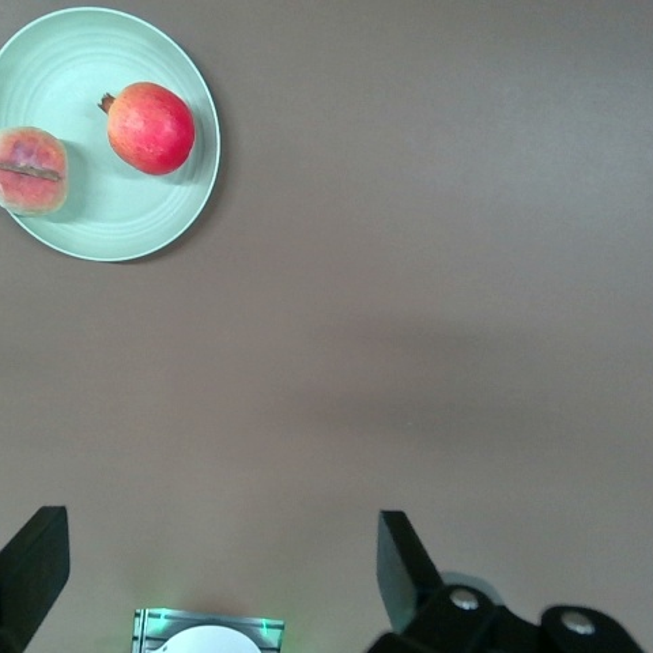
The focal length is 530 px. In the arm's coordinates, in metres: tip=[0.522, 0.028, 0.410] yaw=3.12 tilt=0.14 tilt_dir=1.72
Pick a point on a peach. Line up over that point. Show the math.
Peach: at (25, 159)
Going straight down, the gripper lands at: (239, 287)
Offset right in the picture ~ -0.184 m
Offset up in the picture ~ 0.128 m
Picture right, in the arm's axes = (cos(yaw), sin(yaw)) = (cos(3.12), sin(3.12)) = (-1.000, 0.022)
Picture up, in the arm's axes = (-sin(yaw), cos(yaw)) = (-0.022, -1.000)
Move = offset right * picture right + offset up * picture up = -0.184 * (-1.000, 0.022) + 0.128 * (-0.022, -1.000) = (0.181, -0.132) m
Target = tip + move = (0.522, 0.028) + (0.181, -0.132) = (0.703, -0.104) m
Length of the move = sqrt(0.181**2 + (-0.132)**2) = 0.224 m
Lined up to begin with (within 0.02 m)? 0.224 >= 0.02, so no
